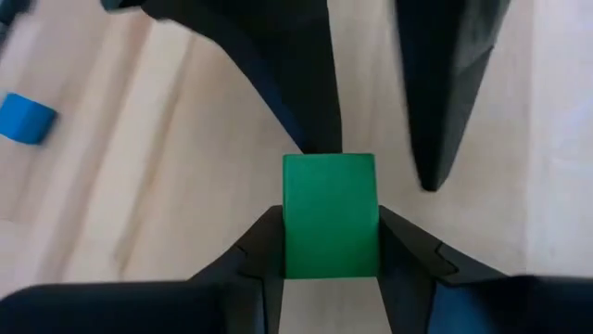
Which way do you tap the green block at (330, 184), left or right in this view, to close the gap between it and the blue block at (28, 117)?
left
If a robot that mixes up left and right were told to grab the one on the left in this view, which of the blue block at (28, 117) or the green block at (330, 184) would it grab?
the green block
